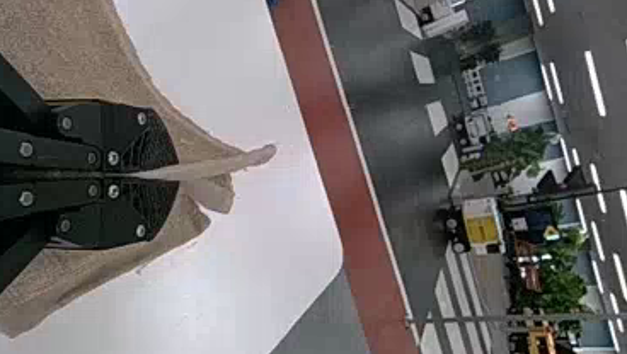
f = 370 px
sensor-to-brown towel @ 55,33 distance: 0.26 m.
spatial distance the spot at pixel 437,142 to the spot at pixel 365,215: 3.78 m.
